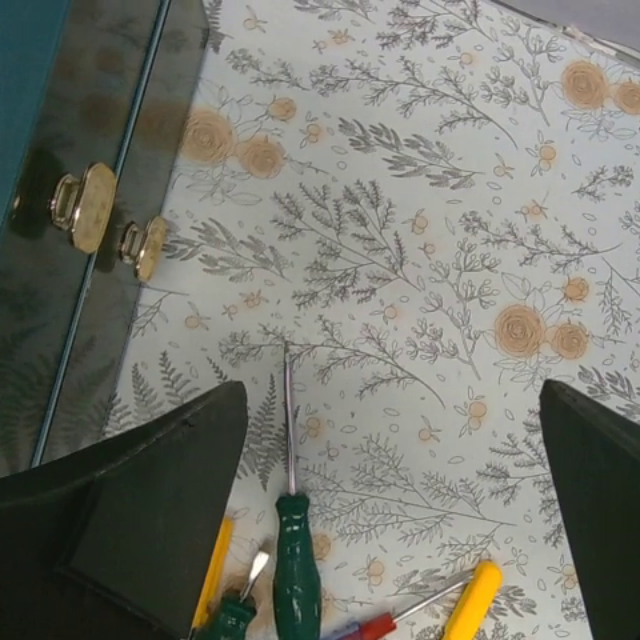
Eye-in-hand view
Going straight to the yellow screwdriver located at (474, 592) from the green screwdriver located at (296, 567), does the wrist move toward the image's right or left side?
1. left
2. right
2. right
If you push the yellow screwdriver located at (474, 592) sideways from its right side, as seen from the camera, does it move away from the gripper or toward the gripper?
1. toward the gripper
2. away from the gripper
1. toward the gripper
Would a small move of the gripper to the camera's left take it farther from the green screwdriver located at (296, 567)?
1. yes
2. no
2. no
